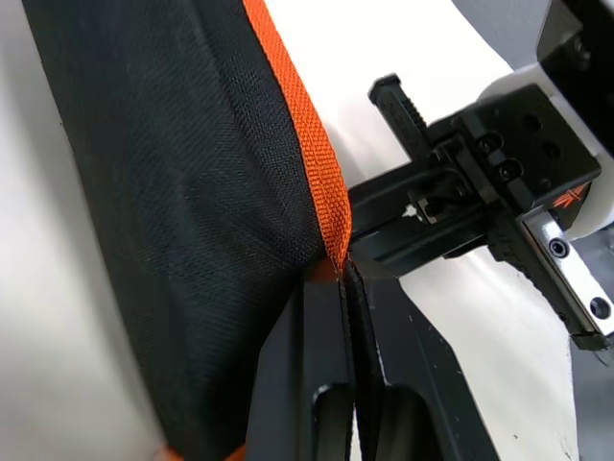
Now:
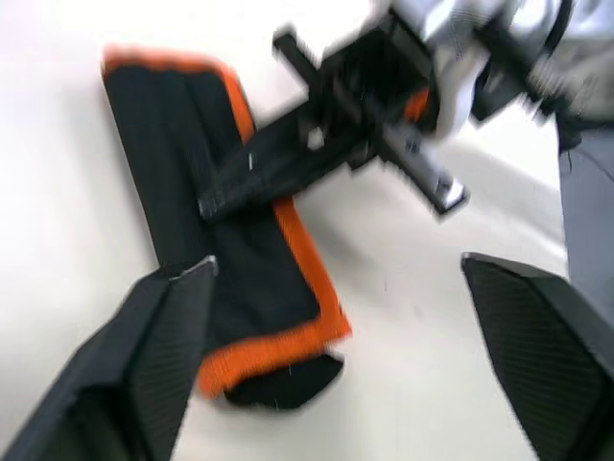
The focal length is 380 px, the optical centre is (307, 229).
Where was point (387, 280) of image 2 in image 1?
hidden
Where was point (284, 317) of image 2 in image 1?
hidden
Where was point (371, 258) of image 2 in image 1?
hidden
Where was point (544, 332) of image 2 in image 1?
on the gripper
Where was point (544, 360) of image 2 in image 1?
on the gripper
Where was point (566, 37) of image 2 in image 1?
out of view
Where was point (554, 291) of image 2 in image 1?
on the gripper
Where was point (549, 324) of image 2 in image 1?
on the gripper
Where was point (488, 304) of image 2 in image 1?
on the gripper
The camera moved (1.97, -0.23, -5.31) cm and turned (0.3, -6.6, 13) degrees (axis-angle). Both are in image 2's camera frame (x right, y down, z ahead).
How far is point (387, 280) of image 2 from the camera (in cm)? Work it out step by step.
Match in image 1: hidden, so can't triangulate
Depth ≈ 19.4 cm
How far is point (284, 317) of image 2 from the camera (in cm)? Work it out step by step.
Match in image 1: hidden, so can't triangulate
Depth ≈ 15.3 cm
